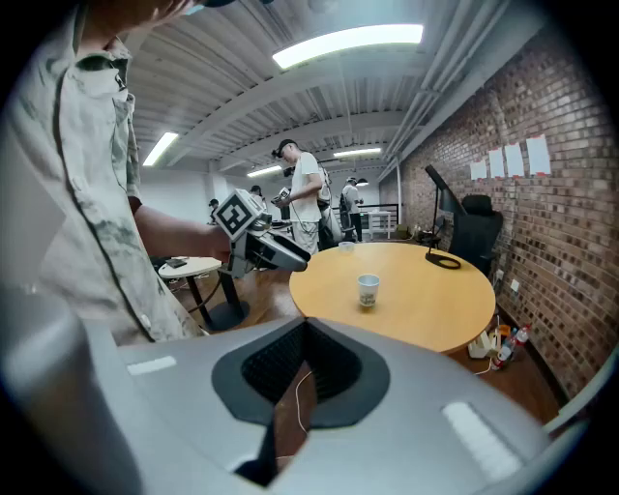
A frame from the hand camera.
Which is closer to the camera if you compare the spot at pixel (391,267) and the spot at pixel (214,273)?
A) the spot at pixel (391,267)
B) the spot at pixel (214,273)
A) the spot at pixel (391,267)
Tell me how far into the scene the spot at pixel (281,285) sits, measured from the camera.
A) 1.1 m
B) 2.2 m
B) 2.2 m
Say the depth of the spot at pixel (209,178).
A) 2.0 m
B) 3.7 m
B) 3.7 m
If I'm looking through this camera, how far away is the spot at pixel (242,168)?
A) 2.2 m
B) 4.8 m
B) 4.8 m
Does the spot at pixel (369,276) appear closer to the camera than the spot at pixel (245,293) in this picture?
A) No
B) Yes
B) Yes
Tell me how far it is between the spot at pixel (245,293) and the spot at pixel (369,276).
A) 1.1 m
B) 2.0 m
B) 2.0 m
